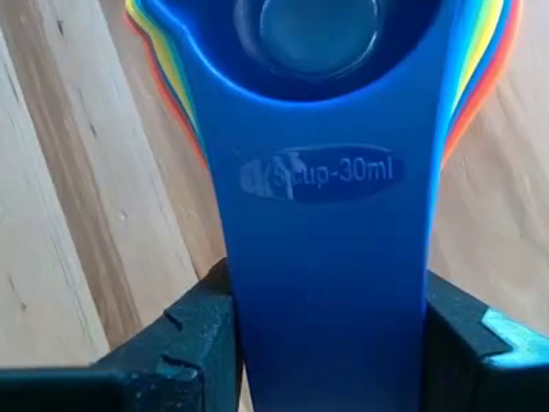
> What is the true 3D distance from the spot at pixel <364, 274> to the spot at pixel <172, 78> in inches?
1.9 inches
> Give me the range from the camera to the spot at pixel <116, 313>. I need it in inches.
7.0 inches
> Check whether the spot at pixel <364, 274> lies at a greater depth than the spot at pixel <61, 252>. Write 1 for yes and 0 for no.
0
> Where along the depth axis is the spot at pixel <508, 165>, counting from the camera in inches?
6.1 inches
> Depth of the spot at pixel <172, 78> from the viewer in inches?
3.2 inches
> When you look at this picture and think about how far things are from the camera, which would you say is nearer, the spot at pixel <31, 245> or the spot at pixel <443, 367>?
the spot at pixel <443, 367>
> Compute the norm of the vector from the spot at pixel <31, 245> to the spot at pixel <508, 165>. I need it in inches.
7.3 inches
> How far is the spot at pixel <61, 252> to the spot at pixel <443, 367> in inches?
6.2 inches
